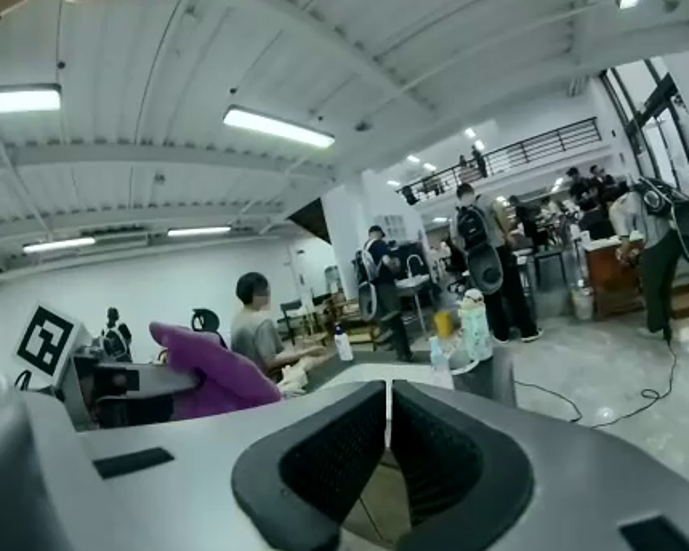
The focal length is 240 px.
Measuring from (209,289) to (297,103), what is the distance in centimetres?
397.5

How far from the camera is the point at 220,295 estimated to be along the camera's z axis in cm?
485.6

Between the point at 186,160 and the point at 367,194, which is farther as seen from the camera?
the point at 367,194

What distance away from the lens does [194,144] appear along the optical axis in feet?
7.65

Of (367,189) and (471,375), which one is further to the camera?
(367,189)

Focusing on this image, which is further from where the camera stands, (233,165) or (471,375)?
(233,165)

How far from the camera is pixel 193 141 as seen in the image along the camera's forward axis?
7.415 feet

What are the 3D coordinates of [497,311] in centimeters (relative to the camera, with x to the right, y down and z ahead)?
(145.0, 36.7, 202.1)

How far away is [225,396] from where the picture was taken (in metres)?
0.22

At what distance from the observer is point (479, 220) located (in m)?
1.84

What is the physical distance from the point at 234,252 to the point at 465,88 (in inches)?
200.10

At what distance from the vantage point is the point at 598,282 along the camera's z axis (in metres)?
1.59

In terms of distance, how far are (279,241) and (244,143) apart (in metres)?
3.17

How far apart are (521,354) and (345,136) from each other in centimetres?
324.0

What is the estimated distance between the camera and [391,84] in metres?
1.81

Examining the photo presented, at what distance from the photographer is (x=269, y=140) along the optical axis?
105.15 inches

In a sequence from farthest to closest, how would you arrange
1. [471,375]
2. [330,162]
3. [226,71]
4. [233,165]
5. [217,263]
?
[217,263] > [330,162] > [233,165] > [226,71] > [471,375]

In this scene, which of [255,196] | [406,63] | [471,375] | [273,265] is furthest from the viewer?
[273,265]

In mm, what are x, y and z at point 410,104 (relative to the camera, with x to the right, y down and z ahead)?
(669, -1867, 2211)

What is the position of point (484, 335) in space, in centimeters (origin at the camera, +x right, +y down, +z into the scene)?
(40.8, 18.5, 63.0)

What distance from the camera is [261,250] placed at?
544.6cm

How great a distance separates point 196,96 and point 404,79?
1966mm

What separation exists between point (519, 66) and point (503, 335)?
9.834 ft
